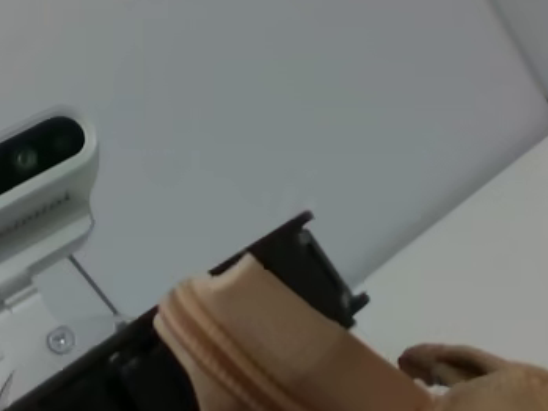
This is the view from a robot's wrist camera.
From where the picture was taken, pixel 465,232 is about eighty-one centimetres away.
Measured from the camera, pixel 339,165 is eighty-three centimetres away.
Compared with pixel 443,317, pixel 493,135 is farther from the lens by seventeen centimetres.
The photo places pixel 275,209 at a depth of eighty-two centimetres.
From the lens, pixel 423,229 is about eighty-seven centimetres away.
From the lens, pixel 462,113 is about eighty-seven centimetres away.
